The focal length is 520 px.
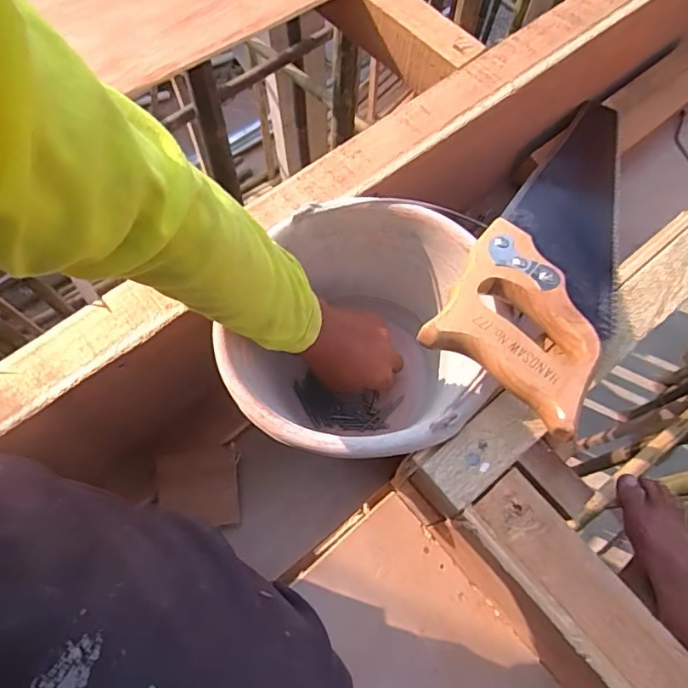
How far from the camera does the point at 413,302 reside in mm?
578

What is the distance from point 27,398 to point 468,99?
50.6 cm

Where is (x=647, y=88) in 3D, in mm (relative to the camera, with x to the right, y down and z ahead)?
(436, -367, 755)

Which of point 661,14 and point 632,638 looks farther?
point 661,14

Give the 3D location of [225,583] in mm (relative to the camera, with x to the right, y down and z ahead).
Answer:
(-56, 114, 249)

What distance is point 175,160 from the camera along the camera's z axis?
0.910ft

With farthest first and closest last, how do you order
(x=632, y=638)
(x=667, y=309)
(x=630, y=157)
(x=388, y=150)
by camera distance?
(x=630, y=157)
(x=388, y=150)
(x=667, y=309)
(x=632, y=638)

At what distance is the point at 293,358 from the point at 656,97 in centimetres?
64.1

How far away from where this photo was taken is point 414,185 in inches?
22.29

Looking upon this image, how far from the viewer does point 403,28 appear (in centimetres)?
59.6

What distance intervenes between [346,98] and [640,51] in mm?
1020

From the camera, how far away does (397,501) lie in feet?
1.837

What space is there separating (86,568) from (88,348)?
0.257m

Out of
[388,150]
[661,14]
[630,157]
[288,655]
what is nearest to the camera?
[288,655]

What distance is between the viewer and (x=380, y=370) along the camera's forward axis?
52.2 cm

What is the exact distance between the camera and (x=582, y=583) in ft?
1.222

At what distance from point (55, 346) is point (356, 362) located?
267mm

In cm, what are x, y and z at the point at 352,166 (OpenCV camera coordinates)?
(0.9, -17.6, 52.0)

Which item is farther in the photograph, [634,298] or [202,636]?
[634,298]

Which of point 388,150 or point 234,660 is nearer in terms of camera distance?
point 234,660

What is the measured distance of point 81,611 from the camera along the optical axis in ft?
0.709

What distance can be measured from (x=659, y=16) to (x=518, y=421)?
626mm

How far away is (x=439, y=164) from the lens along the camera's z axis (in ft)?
1.872
